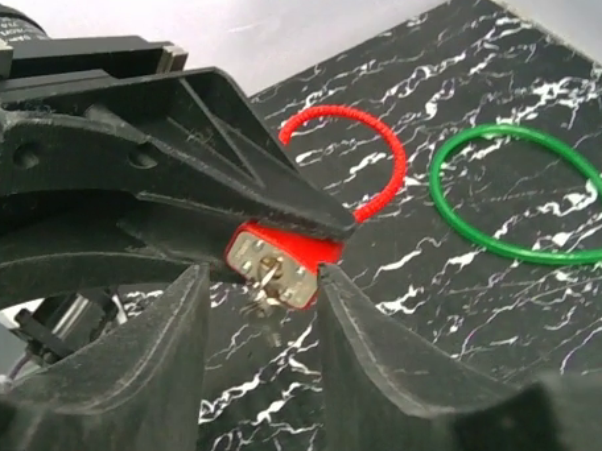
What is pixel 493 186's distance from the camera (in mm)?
690

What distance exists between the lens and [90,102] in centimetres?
15.8

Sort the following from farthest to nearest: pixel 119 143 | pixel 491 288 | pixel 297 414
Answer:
1. pixel 491 288
2. pixel 297 414
3. pixel 119 143

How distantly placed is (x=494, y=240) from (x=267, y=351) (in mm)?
276

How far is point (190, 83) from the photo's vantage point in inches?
7.79

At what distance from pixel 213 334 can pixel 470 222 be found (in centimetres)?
31.5

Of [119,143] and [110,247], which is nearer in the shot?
[119,143]

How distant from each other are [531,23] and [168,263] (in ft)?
2.76

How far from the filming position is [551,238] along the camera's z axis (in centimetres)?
64.2

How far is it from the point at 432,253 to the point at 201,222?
1.572 feet

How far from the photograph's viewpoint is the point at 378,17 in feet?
2.91

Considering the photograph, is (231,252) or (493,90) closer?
(231,252)

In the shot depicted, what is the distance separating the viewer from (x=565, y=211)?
0.66 metres

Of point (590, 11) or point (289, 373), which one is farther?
point (590, 11)

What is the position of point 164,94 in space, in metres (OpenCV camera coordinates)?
(-0.045, -0.044, 0.186)

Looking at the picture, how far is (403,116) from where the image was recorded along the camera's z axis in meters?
0.77

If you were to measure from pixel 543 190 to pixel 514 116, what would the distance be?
125 millimetres

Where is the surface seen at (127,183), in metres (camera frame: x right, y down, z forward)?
(-0.050, -0.012, 0.162)

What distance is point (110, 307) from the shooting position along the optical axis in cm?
53.1

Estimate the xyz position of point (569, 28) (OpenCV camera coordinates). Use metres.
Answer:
(0.386, -0.284, 0.830)

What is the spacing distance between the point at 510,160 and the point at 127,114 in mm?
620

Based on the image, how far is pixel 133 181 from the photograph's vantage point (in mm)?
163

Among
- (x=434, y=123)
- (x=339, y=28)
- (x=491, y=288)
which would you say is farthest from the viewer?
(x=339, y=28)
